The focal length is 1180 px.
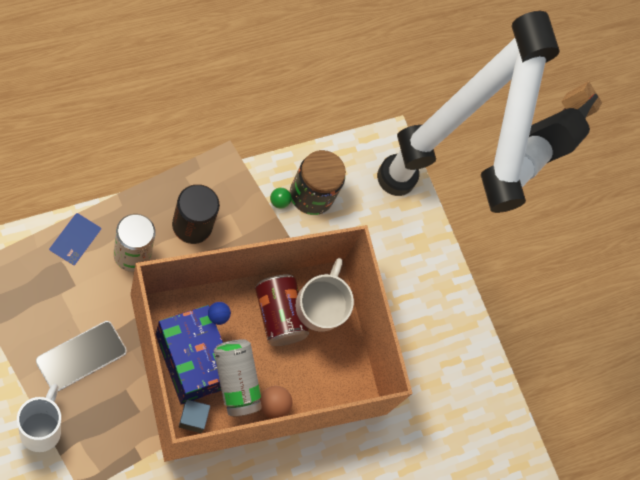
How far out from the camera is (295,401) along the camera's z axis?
2061 mm

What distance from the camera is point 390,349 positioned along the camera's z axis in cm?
198.9

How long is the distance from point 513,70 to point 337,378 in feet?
2.067

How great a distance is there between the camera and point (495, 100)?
3474mm

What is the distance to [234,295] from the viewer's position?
210.5cm

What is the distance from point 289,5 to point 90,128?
0.705 meters

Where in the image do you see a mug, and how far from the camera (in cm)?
[40,422], 196.0 cm

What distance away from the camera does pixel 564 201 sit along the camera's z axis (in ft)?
11.169

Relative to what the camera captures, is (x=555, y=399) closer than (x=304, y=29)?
Yes

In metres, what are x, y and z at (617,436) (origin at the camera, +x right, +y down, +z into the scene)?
(0.805, 0.531, 3.187)

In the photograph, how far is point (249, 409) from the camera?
191.2 cm

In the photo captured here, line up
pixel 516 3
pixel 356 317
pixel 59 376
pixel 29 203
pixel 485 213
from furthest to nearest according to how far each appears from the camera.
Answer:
1. pixel 516 3
2. pixel 485 213
3. pixel 29 203
4. pixel 356 317
5. pixel 59 376

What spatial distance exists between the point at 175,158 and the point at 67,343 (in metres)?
1.261

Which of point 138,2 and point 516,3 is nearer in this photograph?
point 138,2

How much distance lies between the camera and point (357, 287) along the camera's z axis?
2.114m

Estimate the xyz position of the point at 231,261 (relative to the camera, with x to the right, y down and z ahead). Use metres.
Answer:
(-0.151, 0.037, 2.011)

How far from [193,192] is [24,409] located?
46.3 centimetres

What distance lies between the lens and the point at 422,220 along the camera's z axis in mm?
2235
